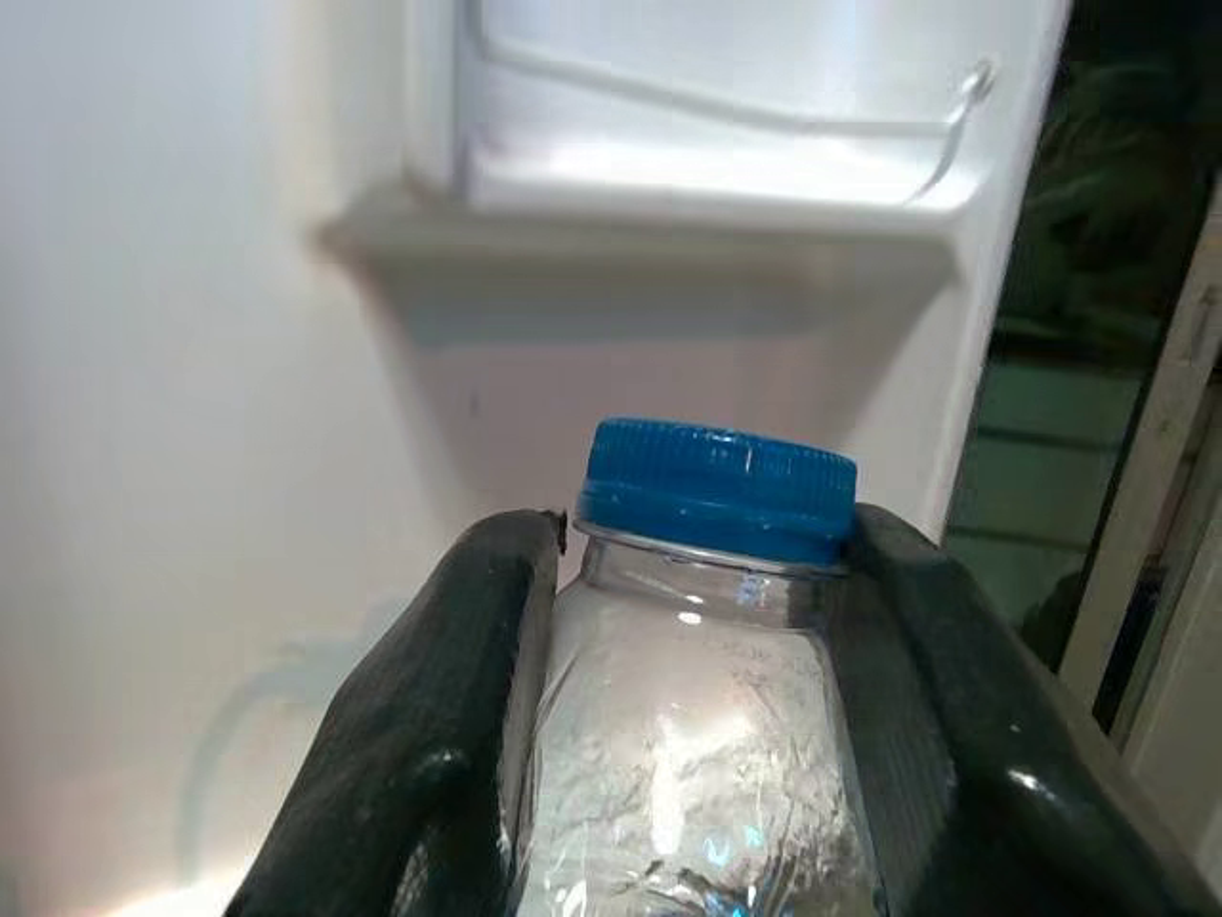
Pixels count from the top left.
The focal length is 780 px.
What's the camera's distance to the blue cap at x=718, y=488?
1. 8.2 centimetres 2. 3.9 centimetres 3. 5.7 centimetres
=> 1.
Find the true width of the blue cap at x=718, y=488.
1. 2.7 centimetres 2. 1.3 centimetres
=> 2.
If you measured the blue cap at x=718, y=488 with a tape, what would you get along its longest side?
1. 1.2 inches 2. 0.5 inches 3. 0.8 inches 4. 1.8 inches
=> 1.
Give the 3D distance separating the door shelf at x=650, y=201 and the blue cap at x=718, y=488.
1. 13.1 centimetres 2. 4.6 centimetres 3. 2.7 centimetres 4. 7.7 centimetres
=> 1.
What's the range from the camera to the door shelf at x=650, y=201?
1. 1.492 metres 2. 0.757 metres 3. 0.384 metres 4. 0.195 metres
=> 4.
